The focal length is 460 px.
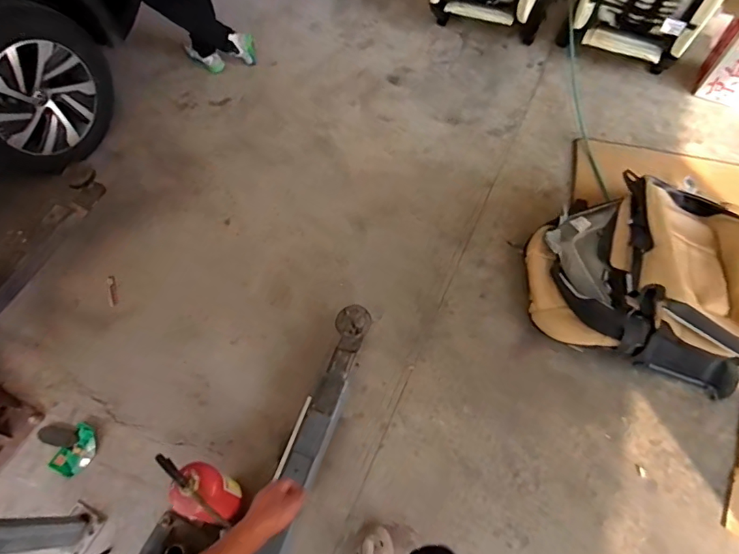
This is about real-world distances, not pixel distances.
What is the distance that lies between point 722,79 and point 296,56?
6.605 ft

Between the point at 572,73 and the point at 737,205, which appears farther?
the point at 572,73

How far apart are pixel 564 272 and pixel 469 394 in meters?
0.569

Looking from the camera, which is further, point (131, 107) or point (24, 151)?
point (131, 107)

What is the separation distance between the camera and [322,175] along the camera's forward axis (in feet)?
6.698

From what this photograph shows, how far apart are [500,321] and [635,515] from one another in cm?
75.5

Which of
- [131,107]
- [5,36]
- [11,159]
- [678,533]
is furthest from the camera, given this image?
[131,107]

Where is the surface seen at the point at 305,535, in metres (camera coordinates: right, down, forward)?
(-0.197, 0.799, 1.414)

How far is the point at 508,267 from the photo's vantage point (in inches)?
73.02

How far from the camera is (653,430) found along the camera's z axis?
1.549m

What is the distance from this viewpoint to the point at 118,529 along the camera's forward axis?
1.412 m

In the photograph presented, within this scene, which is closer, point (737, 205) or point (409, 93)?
point (737, 205)

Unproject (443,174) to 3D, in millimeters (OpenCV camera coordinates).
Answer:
(332, -460, 2054)

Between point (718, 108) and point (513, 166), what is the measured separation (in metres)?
1.018

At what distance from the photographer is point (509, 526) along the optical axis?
1447 mm

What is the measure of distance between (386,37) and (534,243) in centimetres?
145.4

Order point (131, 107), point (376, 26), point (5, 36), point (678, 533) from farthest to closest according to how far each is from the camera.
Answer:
point (376, 26)
point (131, 107)
point (5, 36)
point (678, 533)

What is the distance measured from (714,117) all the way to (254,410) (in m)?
2.414

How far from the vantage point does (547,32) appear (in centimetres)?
228.6

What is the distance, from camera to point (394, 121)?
7.465 feet

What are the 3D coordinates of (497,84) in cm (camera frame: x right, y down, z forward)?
(62.9, -94.7, 225.4)

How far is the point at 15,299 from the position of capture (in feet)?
5.307

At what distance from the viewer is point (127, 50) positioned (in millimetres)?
2157
